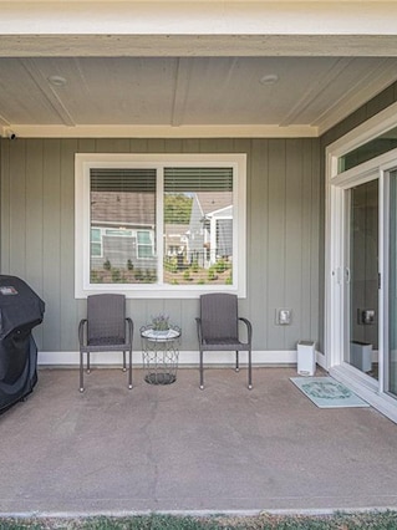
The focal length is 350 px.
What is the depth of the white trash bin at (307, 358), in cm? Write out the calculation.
Endpoints: (306, 340), (306, 376)
True span: about 37.3 cm
Span in the image = 376 - 340 = 36 px
Distance from the camera = focal length * true span / span in the image = 350 * 37.3 / 36 = 362.6 cm
